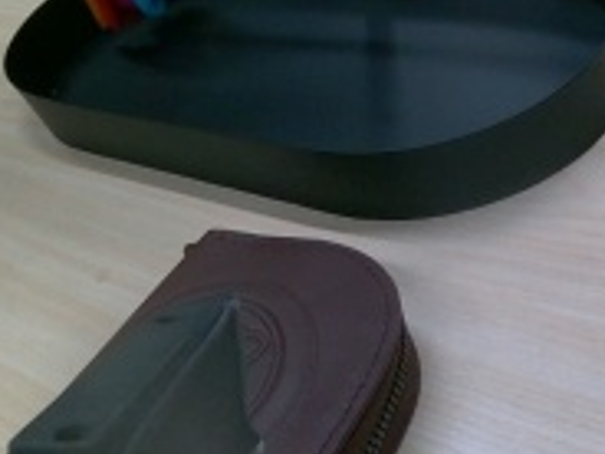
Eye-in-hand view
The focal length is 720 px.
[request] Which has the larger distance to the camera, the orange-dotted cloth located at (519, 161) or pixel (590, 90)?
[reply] not found
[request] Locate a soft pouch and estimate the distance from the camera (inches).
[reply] (320, 327), 7.2 in
